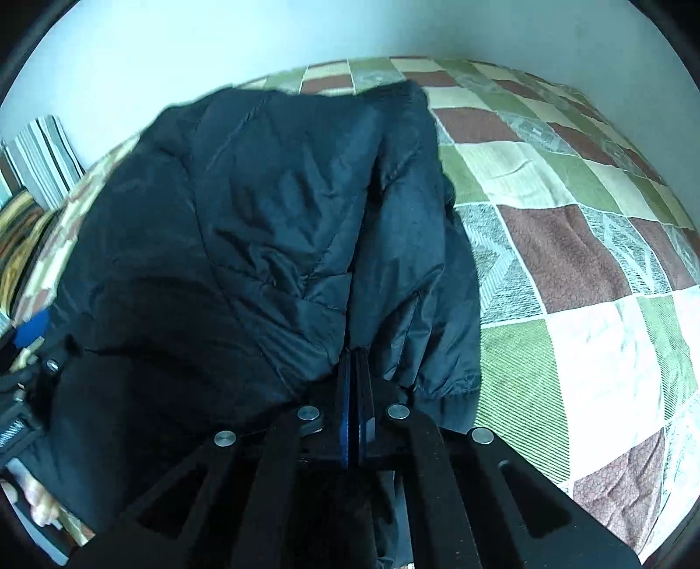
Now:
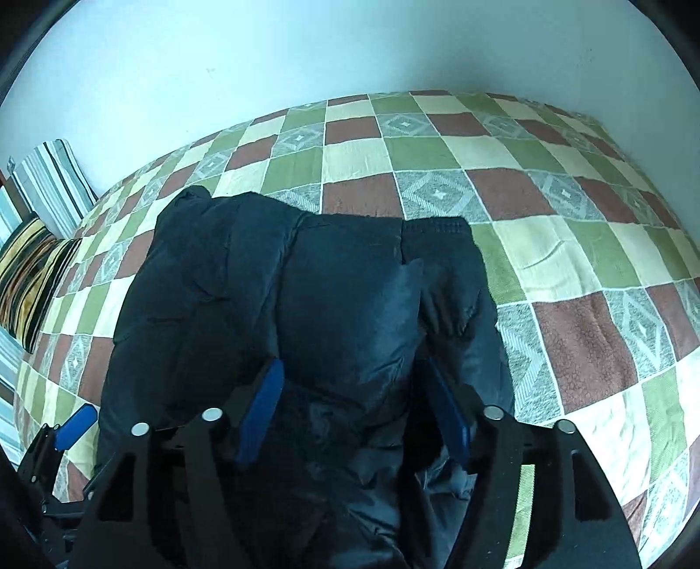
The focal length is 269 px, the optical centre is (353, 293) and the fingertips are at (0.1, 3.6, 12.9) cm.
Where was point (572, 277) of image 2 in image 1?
[542, 191]
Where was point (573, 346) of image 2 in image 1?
[548, 248]
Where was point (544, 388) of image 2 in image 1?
[517, 283]
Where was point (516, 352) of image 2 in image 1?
[480, 246]
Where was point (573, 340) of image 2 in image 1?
[548, 243]
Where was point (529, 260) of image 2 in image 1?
[493, 173]
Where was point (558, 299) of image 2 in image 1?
[526, 206]
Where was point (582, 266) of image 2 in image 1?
[553, 183]
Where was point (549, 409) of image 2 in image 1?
[527, 305]
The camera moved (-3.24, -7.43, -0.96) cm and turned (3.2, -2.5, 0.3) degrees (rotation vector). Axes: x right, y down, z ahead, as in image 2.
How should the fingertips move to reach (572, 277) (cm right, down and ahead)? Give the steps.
Match in image 1: (542, 191)
Lens distortion: too large to triangulate
Estimated depth ≈ 20.9 cm
Right of the camera ≈ 22.6 cm
Down from the camera ≈ -1.6 cm
From the fingertips = (right, down, depth) − fingertips = (22.6, -1.6, 20.9) − (0.1, 3.6, 12.9) = (22.5, -5.2, 8.0) cm
Would closing now pinch that exact spot? no
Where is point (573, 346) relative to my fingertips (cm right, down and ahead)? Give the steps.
Match in image 1: (548, 248)
Lens distortion: too large to triangulate
Estimated depth ≈ 17.4 cm
Right of the camera ≈ 19.3 cm
Down from the camera ≈ 4.7 cm
From the fingertips = (right, down, depth) − fingertips = (19.3, 4.7, 17.4) − (0.1, 3.6, 12.9) = (19.2, 1.1, 4.5) cm
Would closing now pinch that exact spot? no
